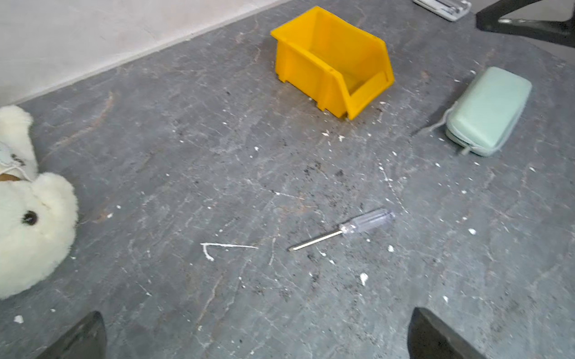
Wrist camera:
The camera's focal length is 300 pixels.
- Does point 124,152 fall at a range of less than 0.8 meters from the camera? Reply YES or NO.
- YES
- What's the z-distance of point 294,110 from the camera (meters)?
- 0.504 meters from the camera.
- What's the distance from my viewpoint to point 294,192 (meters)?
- About 0.422 meters.
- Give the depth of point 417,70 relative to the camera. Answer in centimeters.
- Somewhere near 58.5 centimeters.
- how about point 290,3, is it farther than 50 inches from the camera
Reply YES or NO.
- NO
